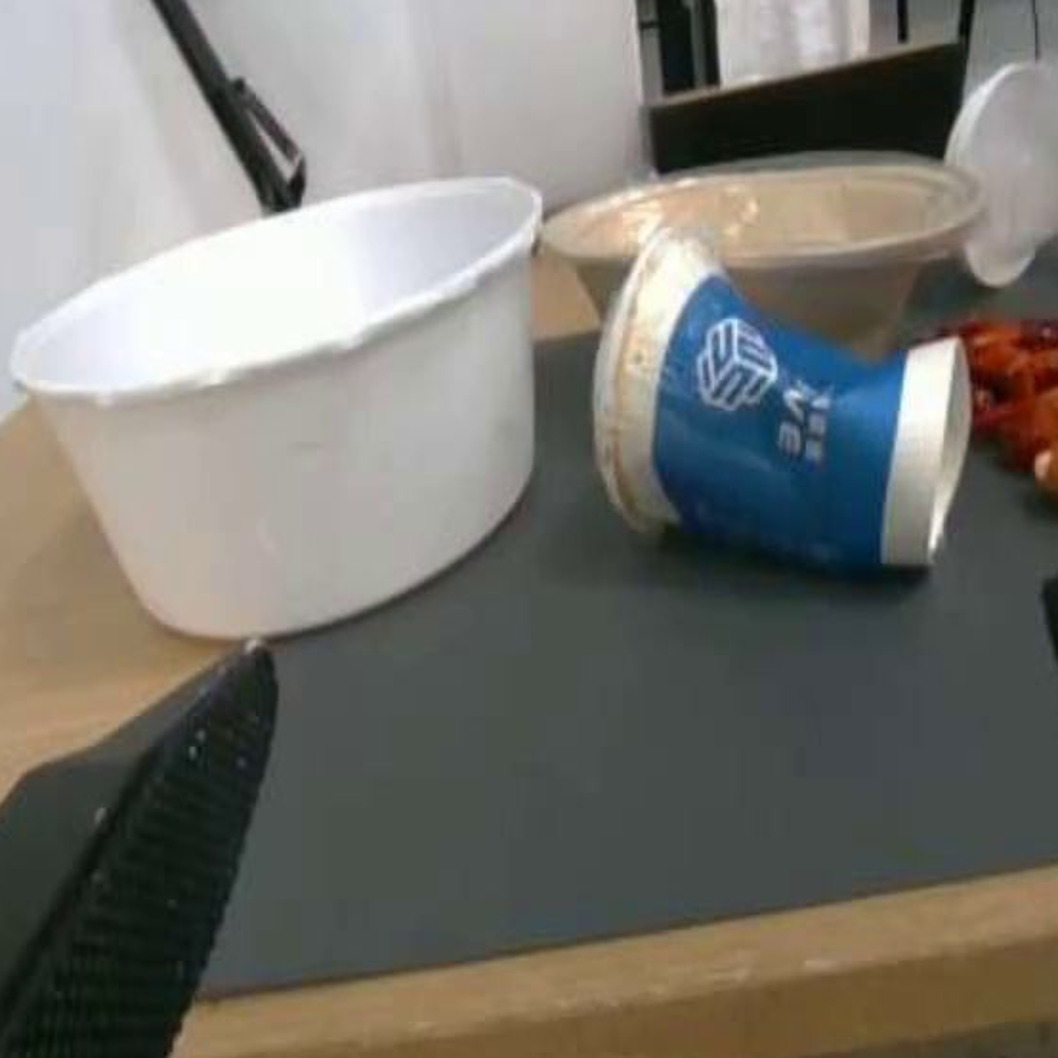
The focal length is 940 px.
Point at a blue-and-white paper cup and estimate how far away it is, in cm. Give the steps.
Pixel: (745, 430)
Edge pixels: (597, 361), (961, 472)
Apparent span = √((961 − 597)² + (472 − 361)²) = 381 px
True span ≈ 13.1 cm
Depth = focal length × true span / apparent span = 940 × 13.1 / 381 = 32.3 cm
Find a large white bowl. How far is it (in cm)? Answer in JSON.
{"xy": [287, 407], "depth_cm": 32.0}
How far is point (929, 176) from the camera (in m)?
0.44
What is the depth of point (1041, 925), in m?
0.21
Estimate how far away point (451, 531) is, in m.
0.38
